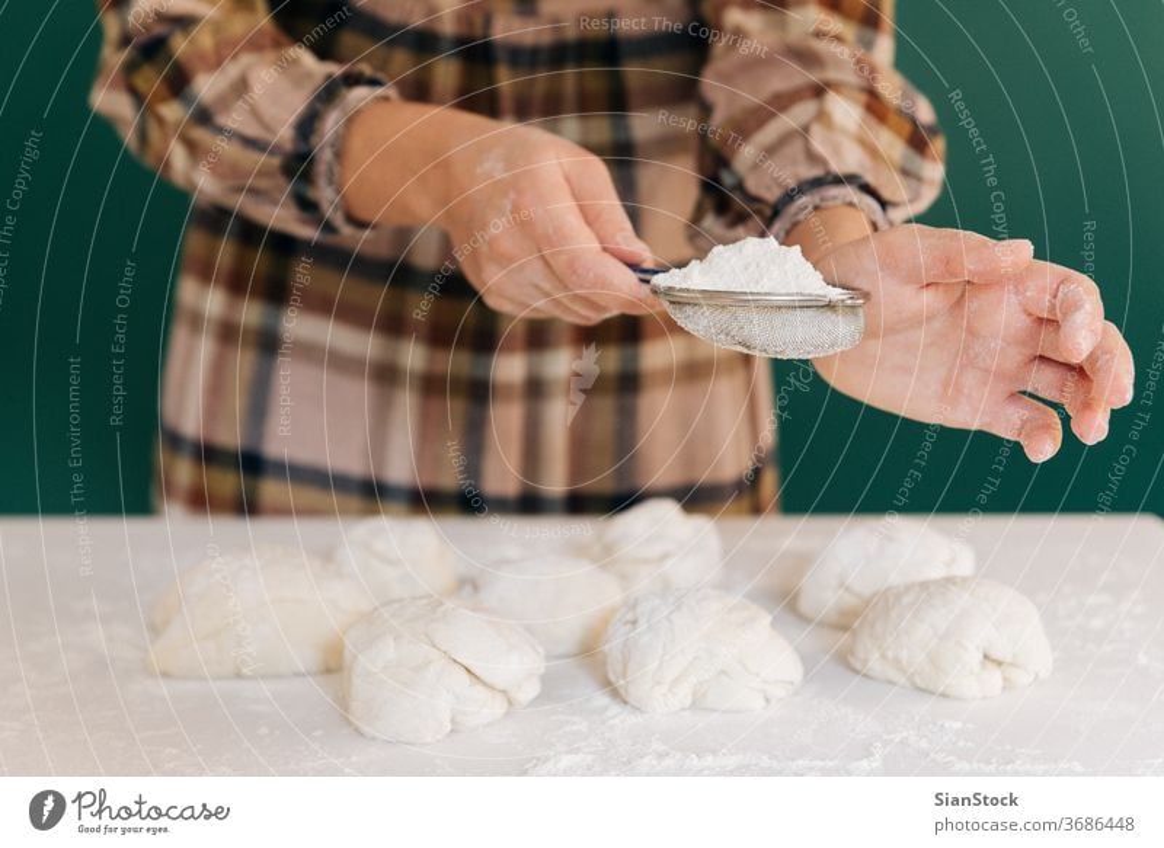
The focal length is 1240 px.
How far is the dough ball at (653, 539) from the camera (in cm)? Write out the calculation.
Opposite edges: (598, 544), (722, 544)
Physical size ≈ 9.4 cm
Size in the image = 722 - 598 = 124 px
Distance from the camera = focal length × physical size / size in the image = 1240 × 9.4 / 124 = 94.0 cm
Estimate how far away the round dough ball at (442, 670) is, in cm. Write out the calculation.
Opposite edges: (340, 670), (545, 670)
Physical size ≈ 12.0 cm
Size in the image = 545 - 340 = 205 px
Distance from the camera = focal length × physical size / size in the image = 1240 × 12.0 / 205 = 72.6 cm
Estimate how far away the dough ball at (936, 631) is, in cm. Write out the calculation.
Opposite edges: (845, 651), (1052, 651)
Physical size ≈ 12.9 cm
Size in the image = 1052 - 845 = 207 px
Distance from the camera = focal length × physical size / size in the image = 1240 × 12.9 / 207 = 77.3 cm
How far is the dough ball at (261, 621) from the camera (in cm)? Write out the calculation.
Opposite edges: (151, 613), (373, 607)
Physical size ≈ 14.1 cm
Size in the image = √((373 - 151)² + (613 - 607)²) = 222 px
Distance from the camera = focal length × physical size / size in the image = 1240 × 14.1 / 222 = 78.8 cm
